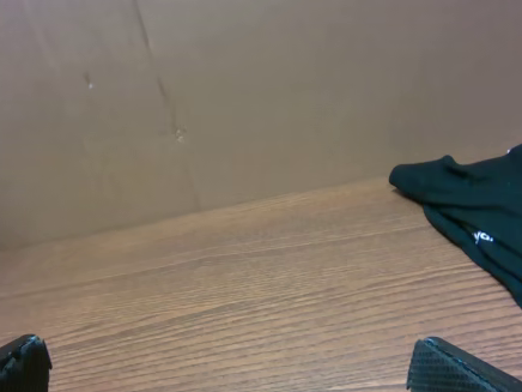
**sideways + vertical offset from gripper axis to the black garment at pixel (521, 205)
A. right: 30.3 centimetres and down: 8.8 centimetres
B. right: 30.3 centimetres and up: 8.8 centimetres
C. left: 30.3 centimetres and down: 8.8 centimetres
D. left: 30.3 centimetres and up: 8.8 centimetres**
A.

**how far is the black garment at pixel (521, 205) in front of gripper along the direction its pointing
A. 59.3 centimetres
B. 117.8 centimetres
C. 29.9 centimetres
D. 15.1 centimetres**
C.

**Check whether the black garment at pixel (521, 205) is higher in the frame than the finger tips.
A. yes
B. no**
A.

